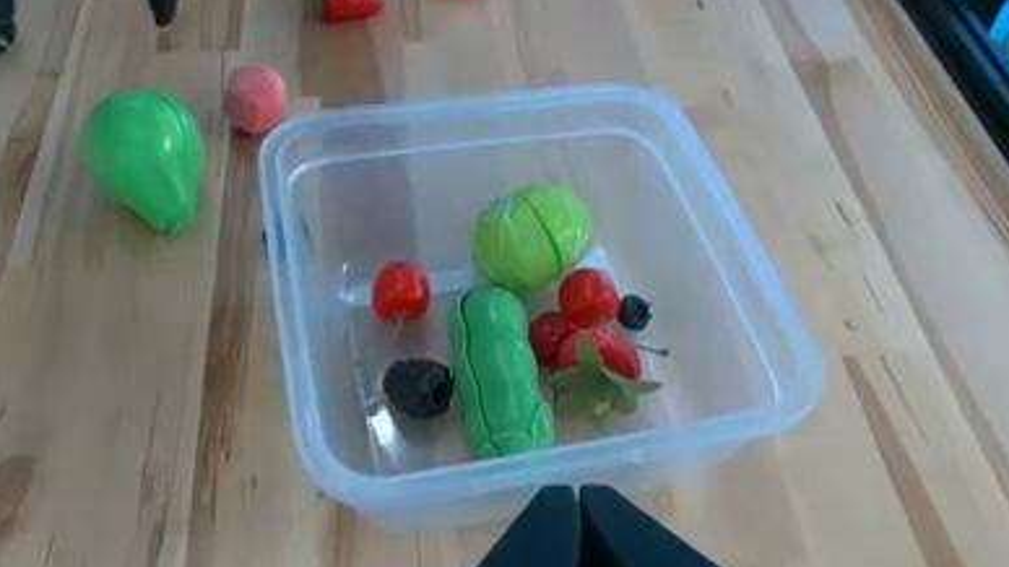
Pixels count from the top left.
width of the pale green ball in scene: 0.052 m
distance from the pale green ball at (534, 237) to the tupperware at (763, 297): 0.095 m
